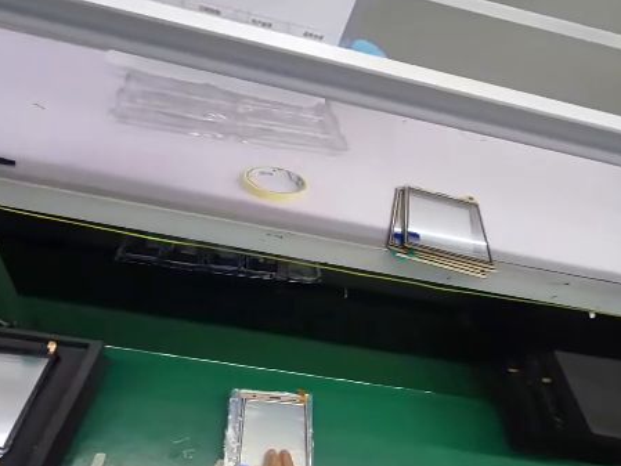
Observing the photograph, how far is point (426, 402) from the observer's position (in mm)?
883

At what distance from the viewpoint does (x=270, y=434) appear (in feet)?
2.176

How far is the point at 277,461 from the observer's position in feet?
1.950

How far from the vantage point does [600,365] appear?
33.50 inches

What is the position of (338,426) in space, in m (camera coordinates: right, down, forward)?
(0.058, 0.496, 0.767)

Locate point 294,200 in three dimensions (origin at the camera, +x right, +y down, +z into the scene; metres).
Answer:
(-0.023, -0.052, 0.594)

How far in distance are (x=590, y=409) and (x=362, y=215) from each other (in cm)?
62.5

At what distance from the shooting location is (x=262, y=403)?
0.707 meters

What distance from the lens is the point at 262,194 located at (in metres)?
0.588

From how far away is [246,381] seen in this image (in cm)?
80.4

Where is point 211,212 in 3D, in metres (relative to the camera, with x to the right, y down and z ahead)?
(-0.122, -0.031, 0.532)

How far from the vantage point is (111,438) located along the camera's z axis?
62.9 cm

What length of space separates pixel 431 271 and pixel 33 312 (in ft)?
2.610

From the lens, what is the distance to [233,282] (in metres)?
1.041

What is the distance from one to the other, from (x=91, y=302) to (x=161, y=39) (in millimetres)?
829

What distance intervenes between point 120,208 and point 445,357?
3.207 feet

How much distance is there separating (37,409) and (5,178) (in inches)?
17.37
